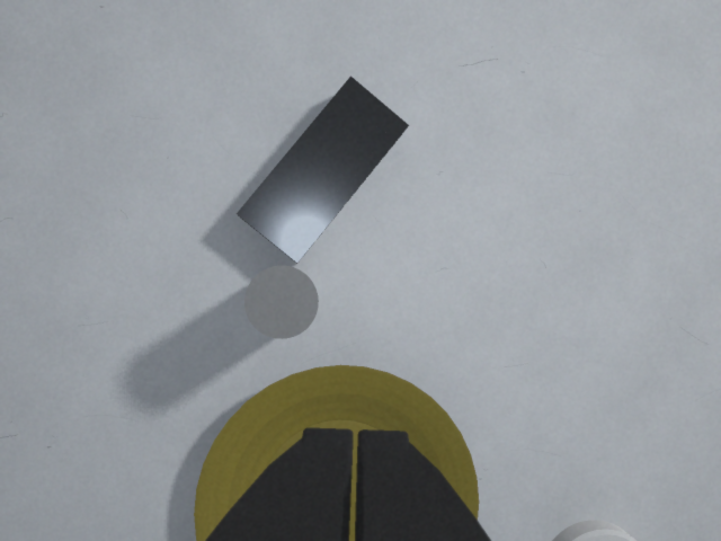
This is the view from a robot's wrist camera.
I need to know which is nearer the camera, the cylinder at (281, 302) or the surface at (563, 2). The cylinder at (281, 302).
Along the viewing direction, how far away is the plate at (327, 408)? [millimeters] 434 mm.
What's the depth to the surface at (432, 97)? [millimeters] 453 mm.
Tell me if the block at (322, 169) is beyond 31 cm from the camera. Yes.
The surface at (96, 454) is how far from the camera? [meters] 0.423 m.
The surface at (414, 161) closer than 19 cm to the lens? No.
